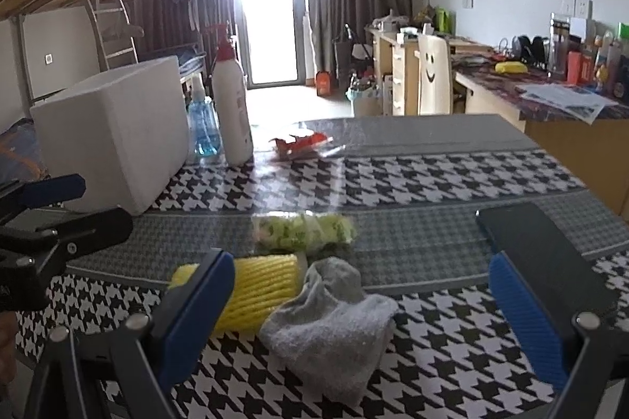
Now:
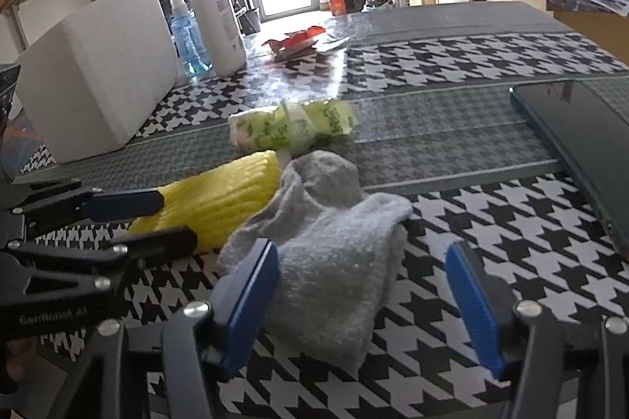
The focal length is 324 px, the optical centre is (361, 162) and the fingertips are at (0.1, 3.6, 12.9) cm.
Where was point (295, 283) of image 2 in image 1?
[322, 349]
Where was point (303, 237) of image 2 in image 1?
[326, 320]
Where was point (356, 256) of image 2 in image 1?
[363, 336]
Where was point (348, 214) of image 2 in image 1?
[356, 308]
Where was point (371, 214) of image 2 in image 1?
[372, 310]
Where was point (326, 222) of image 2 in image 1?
[341, 311]
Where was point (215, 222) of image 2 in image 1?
[257, 304]
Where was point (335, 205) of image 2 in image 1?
[345, 300]
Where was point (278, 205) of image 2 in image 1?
[306, 296]
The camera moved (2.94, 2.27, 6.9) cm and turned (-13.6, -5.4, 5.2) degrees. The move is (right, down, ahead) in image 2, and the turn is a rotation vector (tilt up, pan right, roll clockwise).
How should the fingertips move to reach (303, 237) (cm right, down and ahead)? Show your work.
Match in image 1: (326, 320)
Lens distortion: noticeable, but triangulation still works here
Without the rotation = (326, 320) rotated by (13.6, 5.4, -5.2) degrees = (368, 234)
Disparity in x = 368 - 303 = 65 px
Pixels from centre = 368 - 361 = 7 px
Depth = (focal length * move right - pixels from centre * move ahead) / disparity = (324 * 2.94 - 7 * 6.9) / 65 = (952.56 - 48.3) / 65 = 904.26 / 65 = 13.9 cm
Right of the camera ≈ -2.5 cm
Down from the camera ≈ 3.4 cm
Offset = (right, down, depth) - fingertips = (-2.5, 3.4, 13.9) - (0.1, 3.6, 12.9) = (-2.6, -0.2, 1.0) cm
Between the fingers? maybe
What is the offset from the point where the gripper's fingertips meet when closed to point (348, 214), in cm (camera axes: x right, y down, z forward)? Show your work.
Match in image 1: (356, 308)
Lens distortion: small
Without the rotation = (356, 308) rotated by (13.6, 5.4, -5.2) degrees = (395, 222)
Disparity in x = 395 - 348 = 47 px
Pixels from centre = 395 - 361 = 34 px
Depth = (focal length * move right - pixels from centre * move ahead) / disparity = (324 * 2.94 - 34 * 6.9) / 47 = (952.56 - 234.6) / 47 = 717.96 / 47 = 15.3 cm
Right of the camera = (x - centre x) * depth / focal length = (348 - 361) * 15.3 / 324 = -0.6 cm
Down from the camera = (y - centre y) * depth / focal length = (214 - 162) * 15.3 / 324 = 2.5 cm
Offset = (right, down, depth) - fingertips = (-0.6, 2.5, 15.3) - (0.1, 3.6, 12.9) = (-0.7, -1.1, 2.4) cm
Between the fingers? no
